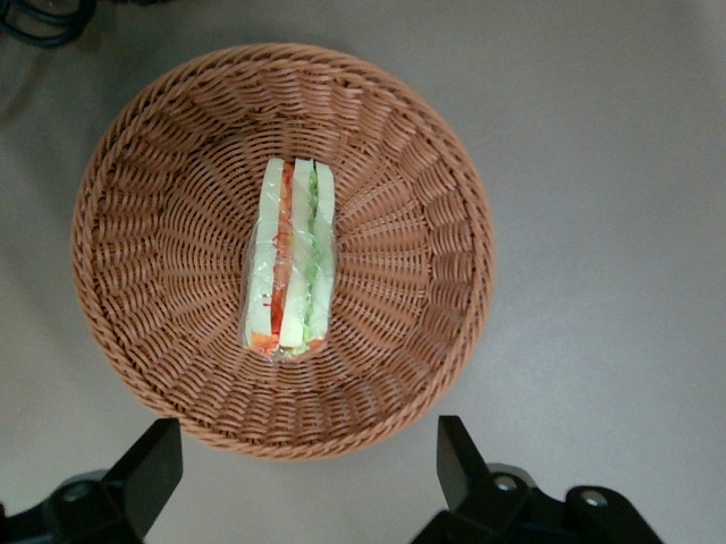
(1) how far between the sandwich at (x=289, y=257) and the surface at (x=642, y=61)
Answer in a sentence.
Solution: It's about 0.296 m.
(2) I'd like the distance from the camera to the sandwich at (x=289, y=257). Tell me briefly.
Solution: Depth: 0.260 m.
(3) How far is it from the surface at (x=666, y=47) over to the surface at (x=119, y=432)? Tell me briefly.
Solution: About 0.541 m.
(4) What's the 3D distance the surface at (x=706, y=58) to the surface at (x=587, y=367)? Answer in a sentence.
Solution: My estimate is 0.248 m.
